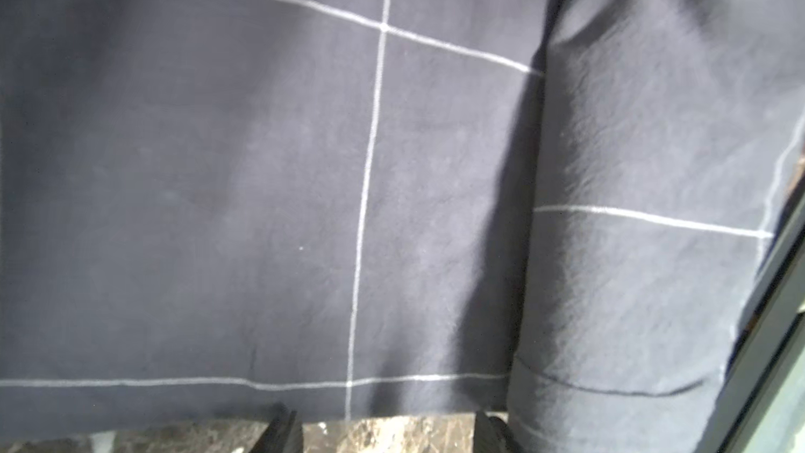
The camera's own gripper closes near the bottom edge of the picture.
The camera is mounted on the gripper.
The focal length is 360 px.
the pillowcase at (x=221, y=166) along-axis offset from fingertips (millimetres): 24
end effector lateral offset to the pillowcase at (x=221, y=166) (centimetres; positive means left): 4.3
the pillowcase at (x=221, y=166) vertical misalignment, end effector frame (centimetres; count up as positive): 6.1
